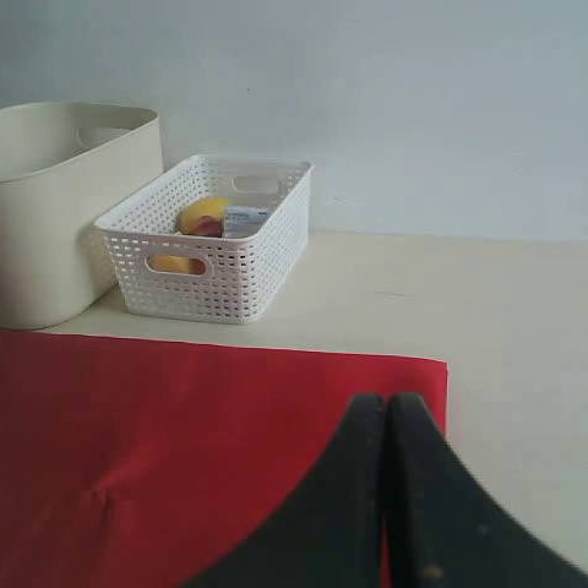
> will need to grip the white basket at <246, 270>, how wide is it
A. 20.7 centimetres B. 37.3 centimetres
A
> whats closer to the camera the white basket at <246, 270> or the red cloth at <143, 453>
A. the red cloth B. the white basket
A
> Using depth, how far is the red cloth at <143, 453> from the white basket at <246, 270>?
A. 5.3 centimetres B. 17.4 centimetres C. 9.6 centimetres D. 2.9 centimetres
B
